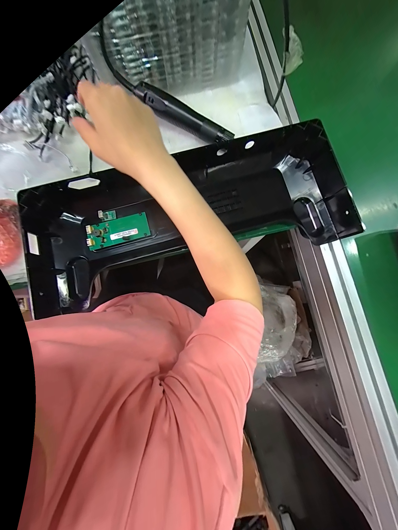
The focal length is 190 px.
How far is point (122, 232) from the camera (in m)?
0.330
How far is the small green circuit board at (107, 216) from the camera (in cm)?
33.9
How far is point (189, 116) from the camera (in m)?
0.329
